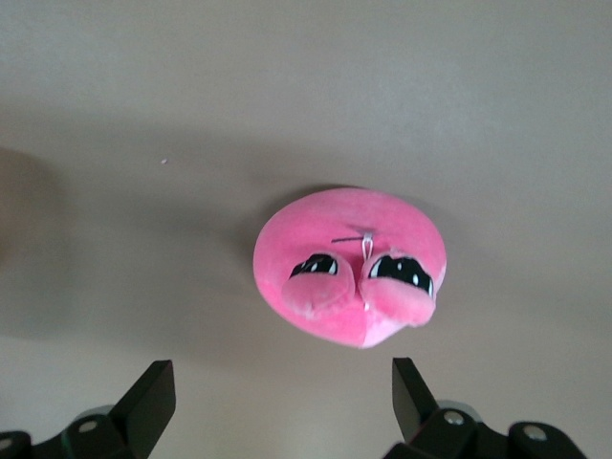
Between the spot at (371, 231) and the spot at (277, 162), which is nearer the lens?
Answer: the spot at (371, 231)
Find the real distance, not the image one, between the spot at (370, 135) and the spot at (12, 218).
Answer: 17.6 in
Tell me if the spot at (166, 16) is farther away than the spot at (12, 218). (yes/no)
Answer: no
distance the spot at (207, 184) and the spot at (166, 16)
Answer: 7.0 in
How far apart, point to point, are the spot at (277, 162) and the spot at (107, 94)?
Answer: 8.0 in
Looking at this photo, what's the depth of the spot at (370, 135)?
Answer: 15.8 in
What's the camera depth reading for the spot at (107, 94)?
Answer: 16.0 in
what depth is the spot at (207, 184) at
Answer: 16.8 in
